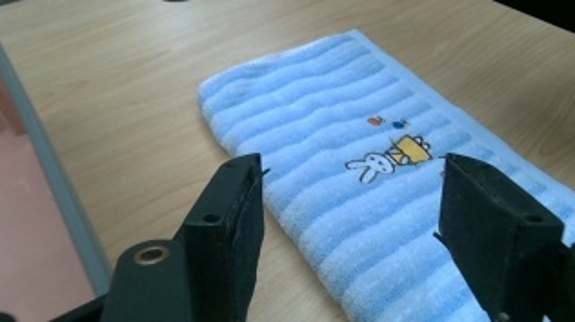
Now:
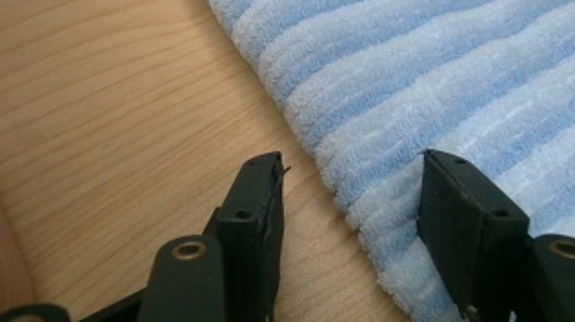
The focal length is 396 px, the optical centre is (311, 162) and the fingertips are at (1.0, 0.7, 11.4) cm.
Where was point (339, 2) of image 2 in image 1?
[346, 198]
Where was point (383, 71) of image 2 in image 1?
[376, 244]
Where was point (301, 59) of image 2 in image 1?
[325, 239]
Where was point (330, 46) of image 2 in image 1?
[342, 229]
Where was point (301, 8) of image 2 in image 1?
[322, 204]
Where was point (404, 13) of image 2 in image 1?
[388, 202]
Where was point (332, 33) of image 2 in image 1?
[343, 221]
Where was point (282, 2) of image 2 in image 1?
[311, 200]
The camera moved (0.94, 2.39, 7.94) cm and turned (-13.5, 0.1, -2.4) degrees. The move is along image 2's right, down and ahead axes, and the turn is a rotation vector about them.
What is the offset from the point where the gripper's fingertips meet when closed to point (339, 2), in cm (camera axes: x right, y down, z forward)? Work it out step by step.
Match in image 1: (346, 198)
Lens distortion: small
With the camera's turn undone = (346, 198) rotated by (13.5, -0.1, 2.4) degrees = (346, 106)
Disparity in y = 106 − 2 = 104 px
Pixels from centre = 106 − 162 = -56 px
Depth = (focal length × move down − pixels from centre × move ahead) ÷ disparity = (396 × 2.39 − (-56) × 7.94) ÷ 104 = (946.44 − (-444.64)) ÷ 104 = 1391.08 ÷ 104 = 13.4 cm
Right of the camera = (x − centre x) × depth ÷ focal length = (339 − 311) × 13.4 ÷ 396 = 0.9 cm
Down from the camera = (y − centre y) × depth ÷ focal length = (2 − 162) × 13.4 ÷ 396 = -5.4 cm
Offset = (right, down, depth) − fingertips = (0.9, -5.4, 13.4) − (1.0, 0.7, 11.4) = (-0.1, -6.1, 2.0) cm
Would closing now pinch that exact spot? no
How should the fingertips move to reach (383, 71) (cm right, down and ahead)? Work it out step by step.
Match in image 1: (376, 244)
Lens distortion: small
With the camera's turn undone = (376, 244) rotated by (13.5, -0.1, 2.4) degrees = (372, 152)
Disparity in y = 152 − 71 = 81 px
Pixels from centre = 152 − 162 = -10 px
Depth = (focal length × move down − pixels from centre × move ahead) ÷ disparity = (396 × 2.39 − (-10) × 7.94) ÷ 81 = (946.44 − (-79.4)) ÷ 81 = 1025.84 ÷ 81 = 12.7 cm
Right of the camera = (x − centre x) × depth ÷ focal length = (383 − 311) × 12.7 ÷ 396 = 2.3 cm
Down from the camera = (y − centre y) × depth ÷ focal length = (71 − 162) × 12.7 ÷ 396 = -2.9 cm
Offset = (right, down, depth) − fingertips = (2.3, -2.9, 12.7) − (1.0, 0.7, 11.4) = (1.3, -3.6, 1.3) cm
Would closing now pinch that exact spot? no
